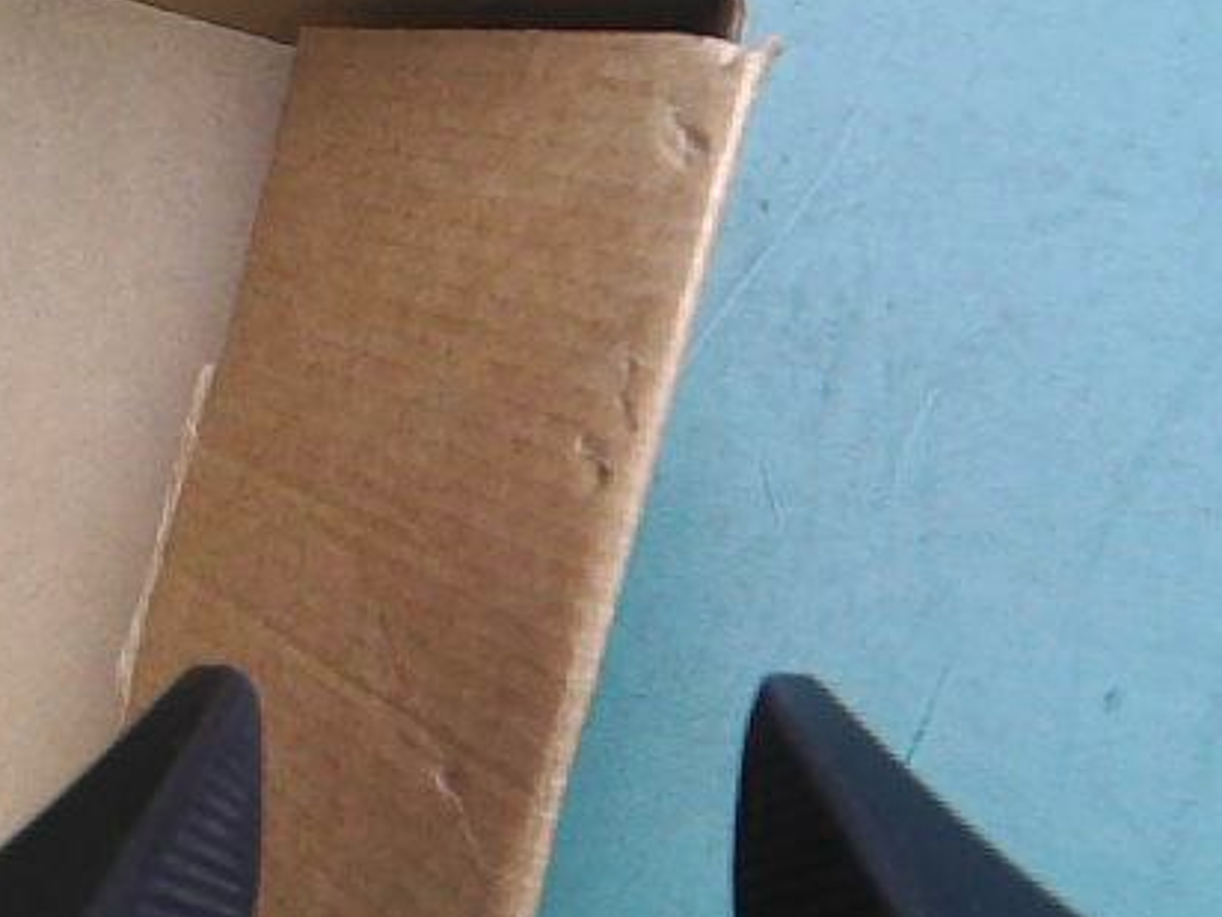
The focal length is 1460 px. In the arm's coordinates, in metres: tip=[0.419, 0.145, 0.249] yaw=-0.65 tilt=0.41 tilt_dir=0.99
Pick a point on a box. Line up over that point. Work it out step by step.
Box: pixel (126, 235)
Spot straight below the gripper: (505, 673)
Offset right in the image ≈ -0.074 m
Offset up in the image ≈ 0.068 m
Image right, in the arm's axes = (cos(yaw), sin(yaw)) = (cos(-0.65), sin(-0.65)) = (0.796, -0.605)
Image up, in the arm's axes = (-sin(yaw), cos(yaw)) = (0.605, 0.796)
Move = offset right * image right + offset up * image up = -0.074 * (0.796, -0.605) + 0.068 * (0.605, 0.796) = (-0.018, 0.099) m
Goal = tip + move = (0.419, 0.145) + (-0.018, 0.099) = (0.401, 0.244) m
Length of the move = sqrt((-0.018)^2 + 0.099^2) = 0.101 m
Lined up before the move (within 0.02 m)? 0.101 >= 0.02, so no
